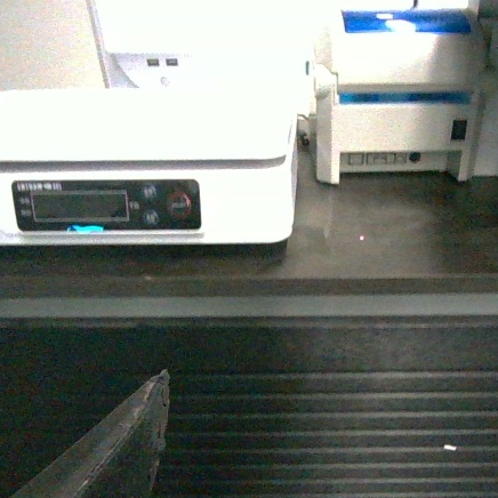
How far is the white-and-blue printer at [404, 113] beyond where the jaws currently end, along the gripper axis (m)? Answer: Roughly 0.416 m.
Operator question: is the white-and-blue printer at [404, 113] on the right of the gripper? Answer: Yes.
